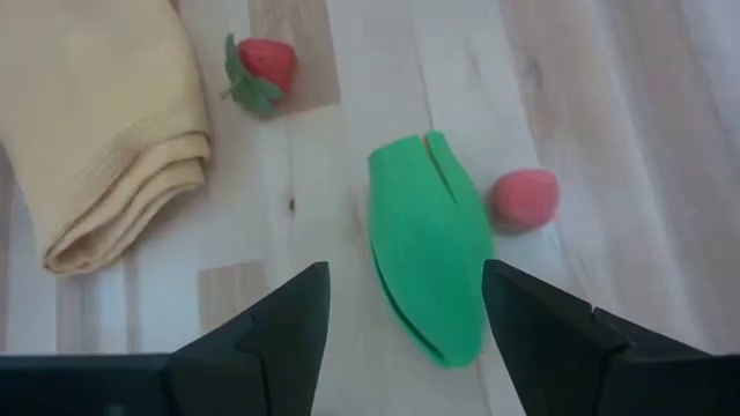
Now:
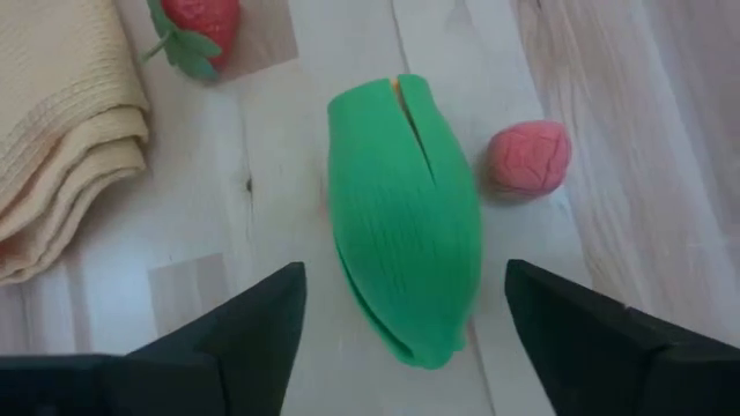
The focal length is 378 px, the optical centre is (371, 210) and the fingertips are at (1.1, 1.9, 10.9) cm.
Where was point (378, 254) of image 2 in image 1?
[412, 271]
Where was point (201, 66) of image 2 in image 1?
[262, 104]
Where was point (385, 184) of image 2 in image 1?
[418, 216]
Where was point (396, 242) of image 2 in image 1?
[427, 263]
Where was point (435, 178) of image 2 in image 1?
[457, 214]
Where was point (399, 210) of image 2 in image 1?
[430, 238]
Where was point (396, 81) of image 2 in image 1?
[424, 137]
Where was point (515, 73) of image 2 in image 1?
[518, 129]
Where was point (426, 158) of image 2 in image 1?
[452, 198]
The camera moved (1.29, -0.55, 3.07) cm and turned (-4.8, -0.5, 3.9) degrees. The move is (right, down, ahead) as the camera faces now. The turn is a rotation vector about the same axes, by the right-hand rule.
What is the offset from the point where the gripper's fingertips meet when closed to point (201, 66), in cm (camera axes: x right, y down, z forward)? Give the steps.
Same point in image 1: (262, 104)
Lens distortion: small
Without the rotation = (262, 104) rotated by (4.8, 0.5, -3.9) degrees = (254, 77)
Disparity in x = 254 − 201 = 53 px
Pixels from centre = 254 − 371 = -117 px
Depth = (focal length × move right − pixels from centre × move ahead) / disparity = (378 × 1.29 − (-117) × 3.07) / 53 = (487.62 − (-359.19)) / 53 = 846.81 / 53 = 16.0 cm
Right of the camera = (x − centre x) × depth / focal length = (201 − 371) × 16.0 / 378 = -7.2 cm
Down from the camera = (y − centre y) × depth / focal length = (66 − 210) × 16.0 / 378 = -6.1 cm
From the fingertips = (right, down, depth) − fingertips = (-7.2, -6.1, 16.0) − (1.1, 1.9, 10.9) = (-8.3, -8.0, 5.1) cm
Would the fingertips close on that exact spot? no
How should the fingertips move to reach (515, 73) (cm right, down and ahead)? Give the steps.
Same point in image 1: (518, 129)
Lens distortion: small
Without the rotation = (518, 129) rotated by (4.8, 0.5, -3.9) degrees = (518, 85)
Disparity in y = 85 − 73 = 12 px
Pixels from centre = 85 − 210 = -125 px
Depth = (focal length × move down − pixels from centre × move ahead) / disparity = (378 × (-0.55) − (-125) × 3.07) / 12 = (-207.9 − (-383.75)) / 12 = 175.85 / 12 = 14.7 cm
Right of the camera = (x − centre x) × depth / focal length = (515 − 371) × 14.7 / 378 = 5.6 cm
Down from the camera = (y − centre y) × depth / focal length = (73 − 210) × 14.7 / 378 = -5.3 cm
From the fingertips = (right, down, depth) − fingertips = (5.6, -5.3, 14.7) − (1.1, 1.9, 10.9) = (4.5, -7.2, 3.8) cm
Would the fingertips close on that exact spot? no
